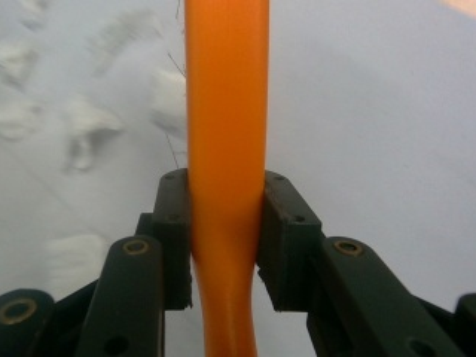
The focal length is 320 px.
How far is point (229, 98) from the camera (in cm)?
8.3
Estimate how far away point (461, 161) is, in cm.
20.7
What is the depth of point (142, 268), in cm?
6.5
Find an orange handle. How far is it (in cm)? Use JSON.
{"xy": [225, 23], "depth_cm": 7.9}
